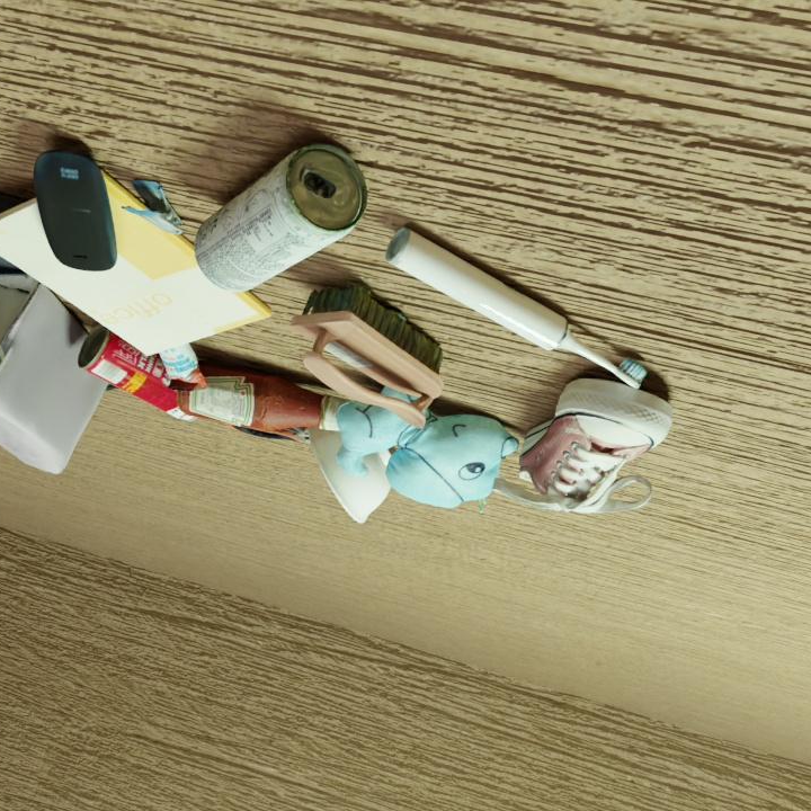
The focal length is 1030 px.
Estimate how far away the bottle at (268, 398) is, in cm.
102.1
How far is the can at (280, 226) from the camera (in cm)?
66.7
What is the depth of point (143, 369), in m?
1.040
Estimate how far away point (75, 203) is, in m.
0.743
